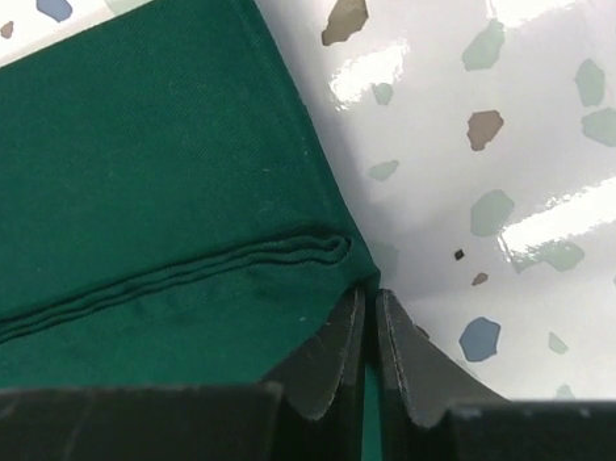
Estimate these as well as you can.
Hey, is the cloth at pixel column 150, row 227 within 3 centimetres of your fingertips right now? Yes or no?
No.
